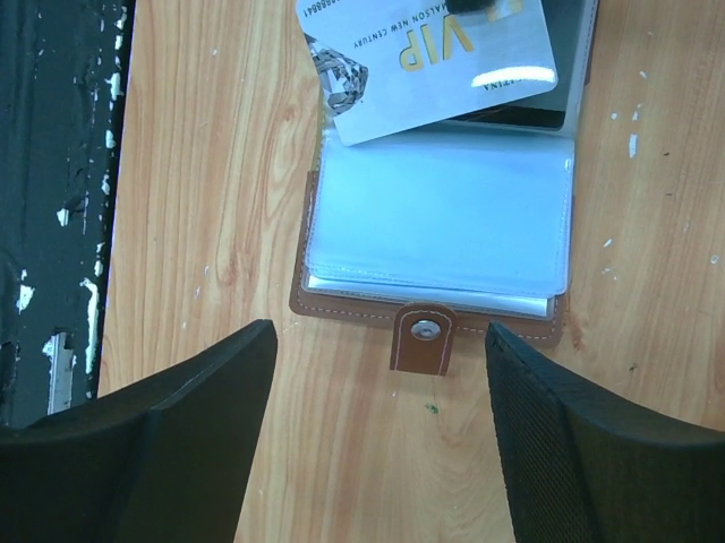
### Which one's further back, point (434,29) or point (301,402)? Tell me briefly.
Point (301,402) is the more distant one.

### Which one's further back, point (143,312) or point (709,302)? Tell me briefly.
Point (143,312) is the more distant one.

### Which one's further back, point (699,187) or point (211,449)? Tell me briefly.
Point (699,187) is the more distant one.

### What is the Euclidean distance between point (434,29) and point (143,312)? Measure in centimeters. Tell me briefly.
I'd say 17.2 cm.

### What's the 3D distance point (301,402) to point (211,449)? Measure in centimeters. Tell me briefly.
Looks like 11.8 cm.

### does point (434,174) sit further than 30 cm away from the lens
no

